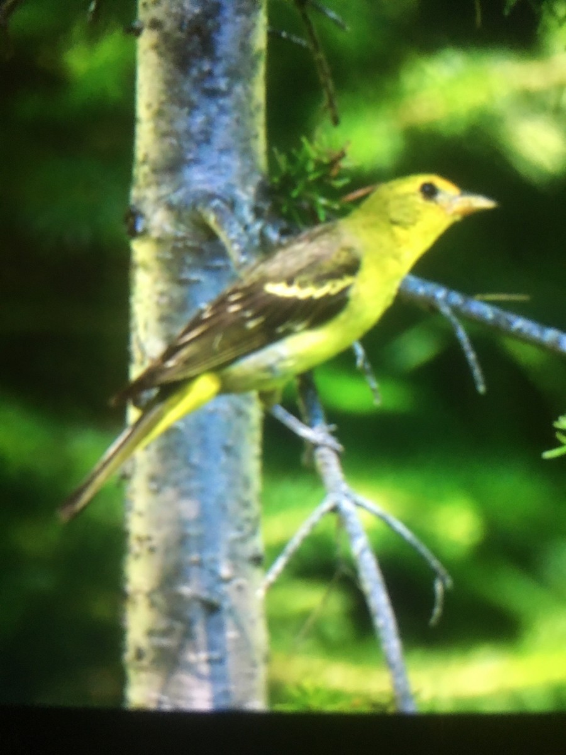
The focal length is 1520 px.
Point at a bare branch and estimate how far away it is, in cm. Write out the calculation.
Location: (295, 543)
Opposite edges: (259, 591), (332, 496)
Span in the image = √((332 − 259)² + (591 − 496)²) = 120 px
Actual span ≈ 3.8 cm
Distance from the camera = focal length × actual span / span in the image = 1520 × 3.8 / 120 = 48.1 cm
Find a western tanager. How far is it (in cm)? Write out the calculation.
Location: (290, 311)
Opposite edges: (60, 510), (456, 187)
Span in the image = √((456 − 60)² + (510 − 187)²) = 511 px
Actual span ≈ 17.2 cm
Distance from the camera = focal length × actual span / span in the image = 1520 × 17.2 / 511 = 51.2 cm
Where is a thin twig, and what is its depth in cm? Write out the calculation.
Location: (360, 550)
Opposite edges: (301, 376), (412, 711)
Span in the image = √((412 − 301)² + (711 − 376)²) = 353 px
Actual span ≈ 11.1 cm
Distance from the camera = focal length × actual span / span in the image = 1520 × 11.1 / 353 = 47.8 cm
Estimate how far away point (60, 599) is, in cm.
55.4
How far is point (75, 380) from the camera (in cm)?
54.0
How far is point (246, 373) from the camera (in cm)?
50.5
